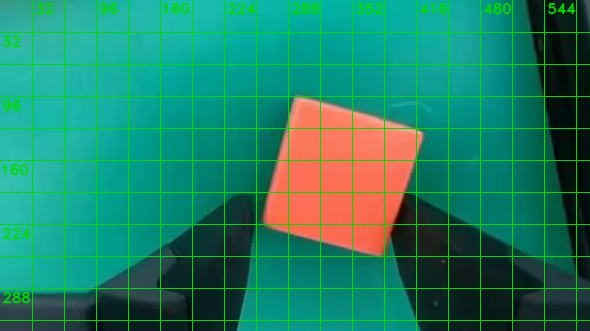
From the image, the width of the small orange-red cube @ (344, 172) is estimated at 29 millimetres.
